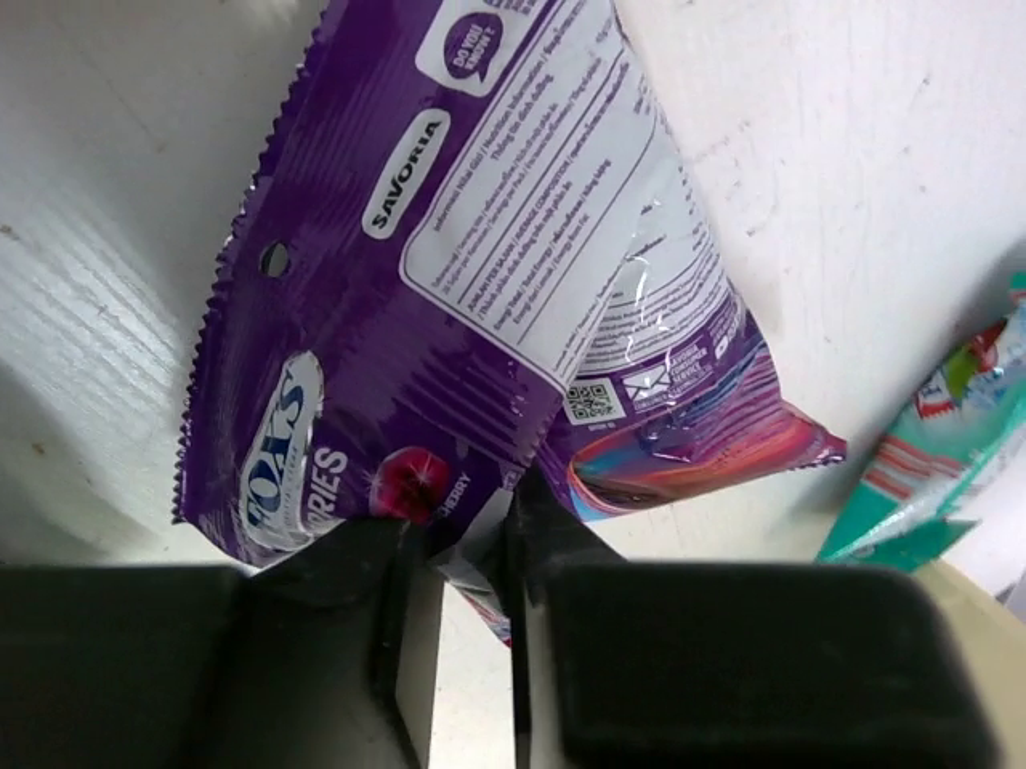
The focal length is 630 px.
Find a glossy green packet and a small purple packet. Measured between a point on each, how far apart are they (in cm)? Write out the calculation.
Glossy green packet: pixel (959, 431), depth ≈ 25.3 cm
Small purple packet: pixel (465, 161), depth ≈ 9.5 cm
Gap across the image ≈ 19.8 cm
Depth gap = 25.3 - 9.5 = 15.8 cm
Distance = √(gap across the image² + depth gap²) = √(19.8² + 15.8²) = 25.3 cm
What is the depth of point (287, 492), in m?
0.112
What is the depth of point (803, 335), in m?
0.215
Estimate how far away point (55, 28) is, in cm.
9.3
